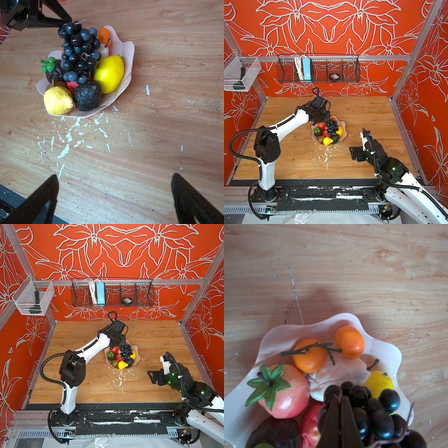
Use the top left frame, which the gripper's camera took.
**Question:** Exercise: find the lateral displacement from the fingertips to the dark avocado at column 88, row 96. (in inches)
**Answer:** Left: 2 inches

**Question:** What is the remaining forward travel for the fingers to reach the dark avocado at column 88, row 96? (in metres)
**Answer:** 0.17 metres

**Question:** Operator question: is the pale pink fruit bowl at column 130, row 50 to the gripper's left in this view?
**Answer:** Nope

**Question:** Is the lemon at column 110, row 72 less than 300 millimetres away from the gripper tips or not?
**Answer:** Yep

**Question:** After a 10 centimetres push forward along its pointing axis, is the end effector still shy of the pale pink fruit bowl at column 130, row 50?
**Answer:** Yep

